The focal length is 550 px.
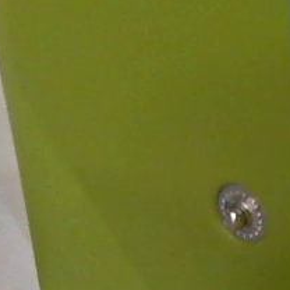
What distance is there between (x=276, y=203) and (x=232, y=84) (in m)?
0.018

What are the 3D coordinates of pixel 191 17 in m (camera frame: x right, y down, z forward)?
(0.007, -0.018, 0.079)

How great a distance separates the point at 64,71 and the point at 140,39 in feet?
0.065

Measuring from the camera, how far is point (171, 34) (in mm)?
82

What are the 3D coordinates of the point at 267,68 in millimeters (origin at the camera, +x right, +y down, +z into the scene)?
(16, -10, 73)

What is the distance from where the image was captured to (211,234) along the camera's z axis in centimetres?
8.6

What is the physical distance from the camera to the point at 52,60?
10.3cm

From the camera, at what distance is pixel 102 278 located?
10.8cm

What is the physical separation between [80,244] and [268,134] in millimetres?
51

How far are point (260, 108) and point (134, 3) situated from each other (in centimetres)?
2.6

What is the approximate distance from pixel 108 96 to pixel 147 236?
25 millimetres

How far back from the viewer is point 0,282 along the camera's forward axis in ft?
0.526

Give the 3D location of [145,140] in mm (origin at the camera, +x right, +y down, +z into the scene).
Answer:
(0, -1, 91)

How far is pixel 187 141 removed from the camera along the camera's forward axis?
3.34 inches

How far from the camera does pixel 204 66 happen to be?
0.262 feet

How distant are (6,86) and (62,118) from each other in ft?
0.060

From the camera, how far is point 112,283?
0.349ft

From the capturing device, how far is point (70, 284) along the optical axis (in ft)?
0.382
